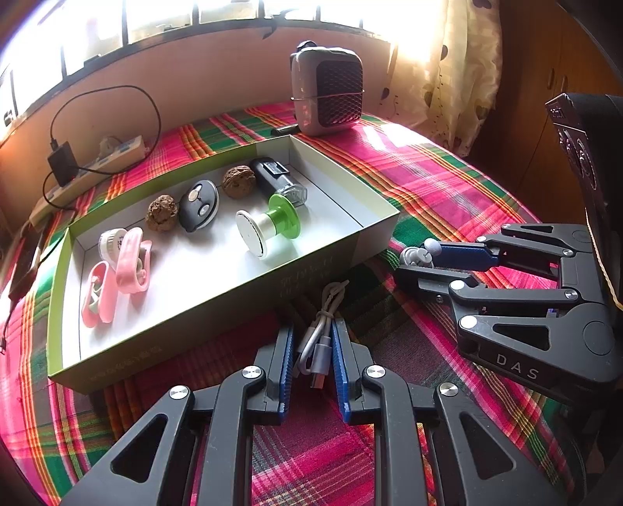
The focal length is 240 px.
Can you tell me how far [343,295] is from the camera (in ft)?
0.45

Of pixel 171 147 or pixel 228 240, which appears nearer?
pixel 228 240

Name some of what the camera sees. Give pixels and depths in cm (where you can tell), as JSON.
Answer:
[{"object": "bench", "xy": [447, 182], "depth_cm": 24.6}, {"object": "box", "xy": [373, 230], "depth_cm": 13.8}, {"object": "coiled cable", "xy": [321, 323]}]

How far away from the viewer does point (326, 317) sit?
0.397ft

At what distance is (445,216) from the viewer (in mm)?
202

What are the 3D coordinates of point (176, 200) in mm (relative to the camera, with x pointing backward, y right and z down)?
(-192, -126, -60)

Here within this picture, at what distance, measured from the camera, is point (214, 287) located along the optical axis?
14.4 centimetres

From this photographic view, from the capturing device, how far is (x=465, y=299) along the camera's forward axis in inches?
3.68

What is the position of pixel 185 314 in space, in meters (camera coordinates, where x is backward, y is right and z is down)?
(-0.094, -0.056, 0.022)

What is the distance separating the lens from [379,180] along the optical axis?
0.765 ft

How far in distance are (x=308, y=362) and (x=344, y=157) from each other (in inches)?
9.18

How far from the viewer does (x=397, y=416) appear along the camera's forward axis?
5.5cm

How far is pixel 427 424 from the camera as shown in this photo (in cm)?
6.0

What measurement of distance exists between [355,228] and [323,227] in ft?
0.08

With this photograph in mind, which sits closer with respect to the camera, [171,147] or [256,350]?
[256,350]

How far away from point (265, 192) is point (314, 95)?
16.8 cm

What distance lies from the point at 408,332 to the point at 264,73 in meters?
0.54

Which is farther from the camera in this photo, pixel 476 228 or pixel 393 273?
pixel 476 228
